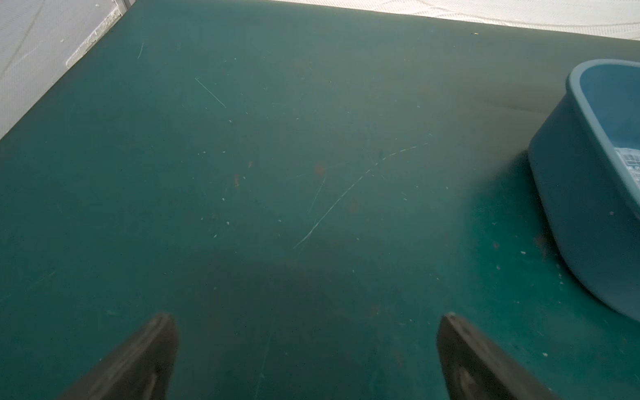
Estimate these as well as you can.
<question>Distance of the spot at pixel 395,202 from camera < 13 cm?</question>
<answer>no</answer>
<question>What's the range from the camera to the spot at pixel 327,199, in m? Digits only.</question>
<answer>0.196</answer>
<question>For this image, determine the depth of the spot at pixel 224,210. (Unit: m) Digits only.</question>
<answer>0.184</answer>
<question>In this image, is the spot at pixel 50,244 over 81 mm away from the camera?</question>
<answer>yes</answer>
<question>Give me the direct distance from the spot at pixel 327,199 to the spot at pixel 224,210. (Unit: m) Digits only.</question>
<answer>0.071</answer>
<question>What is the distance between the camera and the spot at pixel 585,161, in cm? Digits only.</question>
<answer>16.2</answer>
